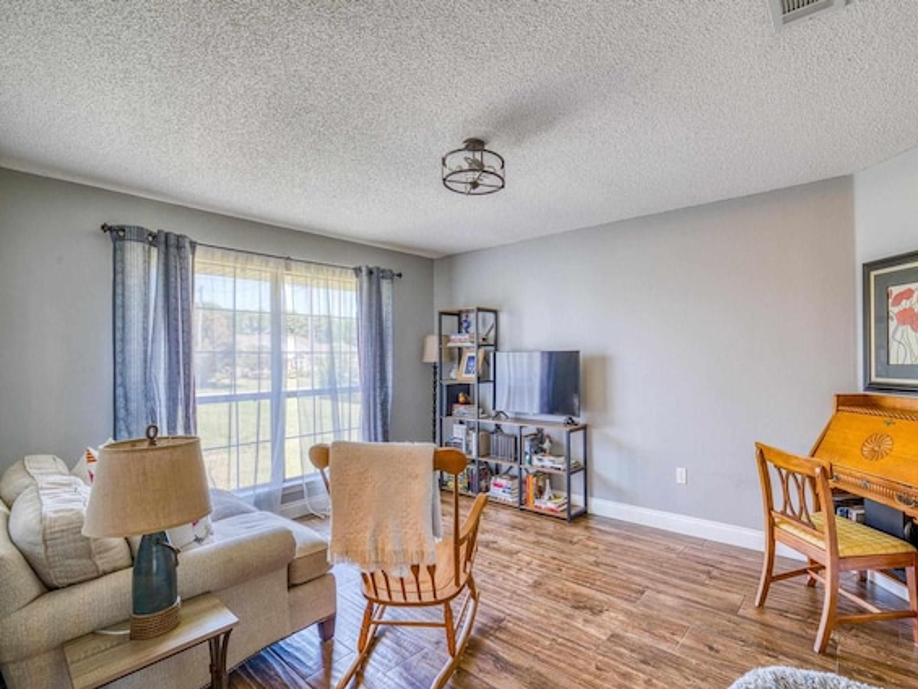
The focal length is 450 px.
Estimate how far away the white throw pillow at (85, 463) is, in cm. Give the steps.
Opposite edges: (99, 443), (88, 484)
Actual span ≈ 22.4 cm
Span in pixels = √((99 − 88)² + (484 − 443)²) = 42 px
Depth = focal length × actual span / span in pixels = 450 × 22.4 / 42 = 240.0 cm
